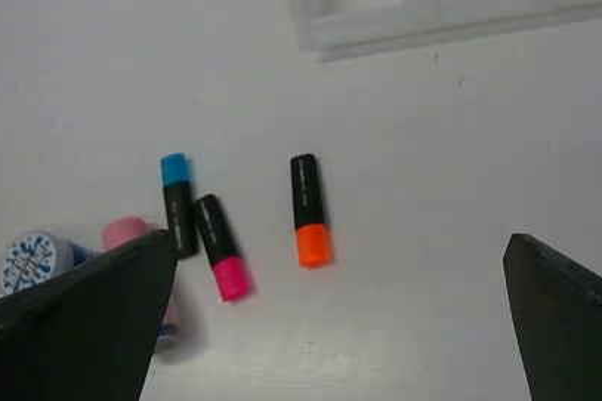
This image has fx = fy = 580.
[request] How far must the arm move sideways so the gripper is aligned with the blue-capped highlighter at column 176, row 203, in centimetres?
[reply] left: 16.9 cm
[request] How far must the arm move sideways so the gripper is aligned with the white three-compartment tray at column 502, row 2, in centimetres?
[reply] right: 13.2 cm
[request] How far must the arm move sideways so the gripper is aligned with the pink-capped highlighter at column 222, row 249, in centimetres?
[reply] left: 11.7 cm
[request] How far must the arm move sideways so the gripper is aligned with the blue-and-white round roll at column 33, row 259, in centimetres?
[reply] left: 27.8 cm
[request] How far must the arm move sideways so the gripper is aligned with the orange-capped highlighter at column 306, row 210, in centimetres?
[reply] left: 4.2 cm
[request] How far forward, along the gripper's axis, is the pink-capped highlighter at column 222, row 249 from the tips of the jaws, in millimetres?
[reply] 198 mm
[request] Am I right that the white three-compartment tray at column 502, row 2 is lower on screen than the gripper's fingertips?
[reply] no
